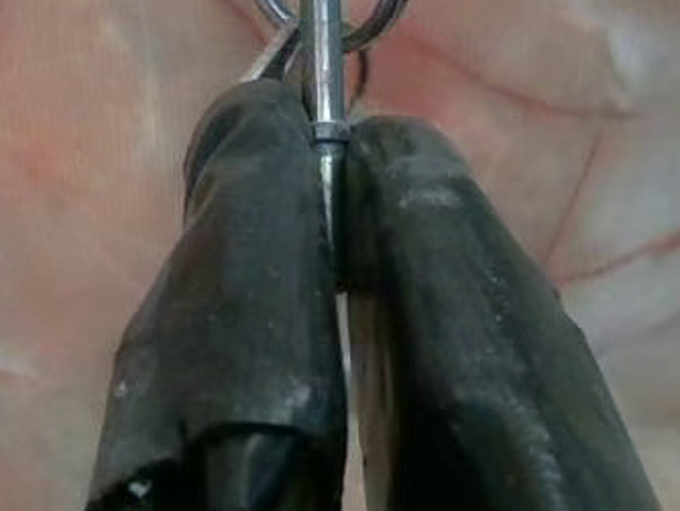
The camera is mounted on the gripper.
Give me the direct distance from the point at (153, 359) to the point at (96, 245).
a: 28 cm
b: 47 cm
c: 10 cm
d: 17 cm
-> c
Determine whether the point at (119, 64) is located at a distance greater than 10 cm from the camera.
a: No
b: Yes
-> b
Which is further off, the point at (11, 127) or the point at (15, 349)?
a: the point at (15, 349)
b: the point at (11, 127)
-> a
